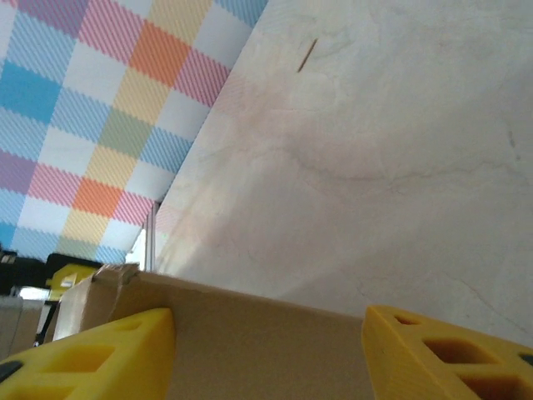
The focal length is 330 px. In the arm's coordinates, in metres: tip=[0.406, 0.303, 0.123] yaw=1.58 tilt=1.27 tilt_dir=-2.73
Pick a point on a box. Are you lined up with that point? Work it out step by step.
Box: at (245, 346)
Spot straight below the gripper: (457, 362)
Error right in the image ~ -0.018 m
Error up in the image ~ -0.003 m
Image right, in the arm's axes = (cos(yaw), sin(yaw)) = (cos(1.58), sin(1.58)) = (-0.009, 1.000)
Image up, in the arm's axes = (-sin(yaw), cos(yaw)) = (-1.000, -0.009)
Move = error right * image right + error up * image up = -0.018 * (-0.009, 1.000) + (-0.003) * (-1.000, -0.009) = (0.003, -0.018) m
Goal = tip + move = (0.406, 0.303) + (0.003, -0.018) = (0.409, 0.285) m
Length of the move = sqrt(0.003**2 + (-0.018)**2) = 0.018 m
Lined up (within 0.02 m)? 0.018 < 0.02, so yes
